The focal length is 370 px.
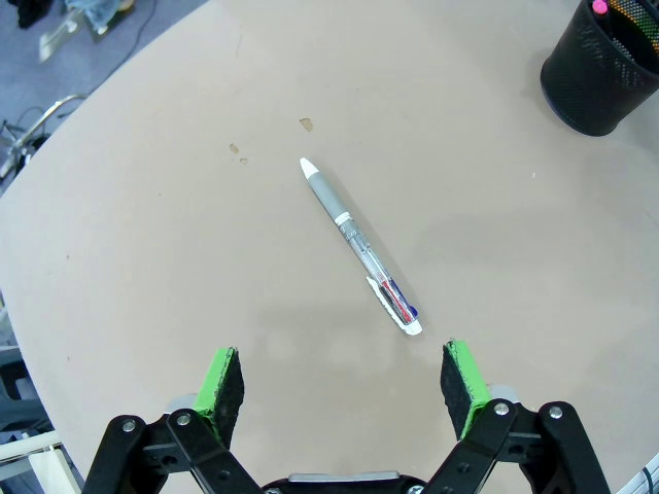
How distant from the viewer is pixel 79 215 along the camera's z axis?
28.4 cm

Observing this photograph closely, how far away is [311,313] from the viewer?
0.246m

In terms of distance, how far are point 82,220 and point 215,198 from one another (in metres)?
0.138

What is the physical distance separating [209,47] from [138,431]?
30.7 cm

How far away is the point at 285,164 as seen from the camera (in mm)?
261

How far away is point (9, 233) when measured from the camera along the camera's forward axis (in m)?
0.299

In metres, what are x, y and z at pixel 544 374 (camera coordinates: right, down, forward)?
(0.149, 0.084, 0.219)

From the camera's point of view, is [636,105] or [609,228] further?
[609,228]

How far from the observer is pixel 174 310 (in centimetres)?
26.1

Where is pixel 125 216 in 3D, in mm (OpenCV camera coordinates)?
(-169, -30, 276)

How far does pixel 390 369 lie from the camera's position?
0.235m

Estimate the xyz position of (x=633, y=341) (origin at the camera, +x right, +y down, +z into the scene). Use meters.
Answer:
(0.231, 0.067, 0.209)

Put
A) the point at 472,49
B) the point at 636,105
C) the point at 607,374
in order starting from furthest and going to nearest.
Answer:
1. the point at 472,49
2. the point at 607,374
3. the point at 636,105

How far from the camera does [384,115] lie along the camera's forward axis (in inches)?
10.02

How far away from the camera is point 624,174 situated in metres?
0.224

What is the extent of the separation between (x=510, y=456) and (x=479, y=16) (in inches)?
12.46

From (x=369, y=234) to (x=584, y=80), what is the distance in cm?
18.4

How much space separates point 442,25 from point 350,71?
91 millimetres

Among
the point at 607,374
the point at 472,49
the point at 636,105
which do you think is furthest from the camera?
the point at 472,49

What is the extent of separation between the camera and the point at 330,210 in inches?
9.67

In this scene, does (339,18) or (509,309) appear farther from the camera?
(339,18)

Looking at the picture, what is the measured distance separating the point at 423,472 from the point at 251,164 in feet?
0.832

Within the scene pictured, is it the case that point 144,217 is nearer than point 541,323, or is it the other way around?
point 541,323
